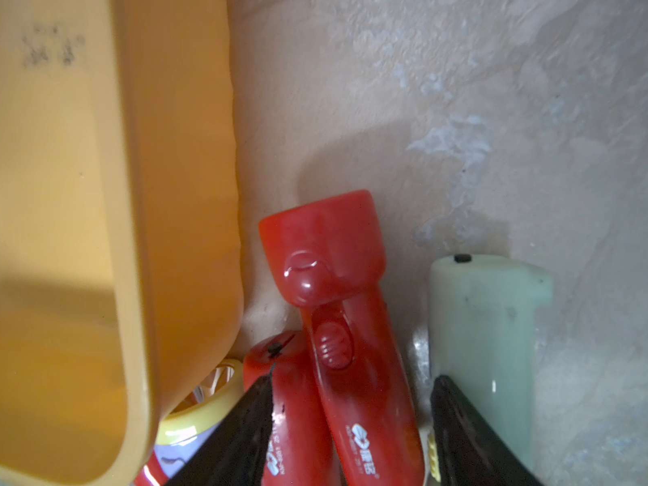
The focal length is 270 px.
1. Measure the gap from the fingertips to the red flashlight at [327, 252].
about 48 millimeters
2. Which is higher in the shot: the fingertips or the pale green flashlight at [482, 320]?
the pale green flashlight at [482, 320]
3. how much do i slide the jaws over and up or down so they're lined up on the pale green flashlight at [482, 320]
right by 41 millimeters; up by 27 millimeters
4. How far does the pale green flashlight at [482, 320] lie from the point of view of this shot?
about 88 millimeters
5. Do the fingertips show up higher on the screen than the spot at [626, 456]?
yes
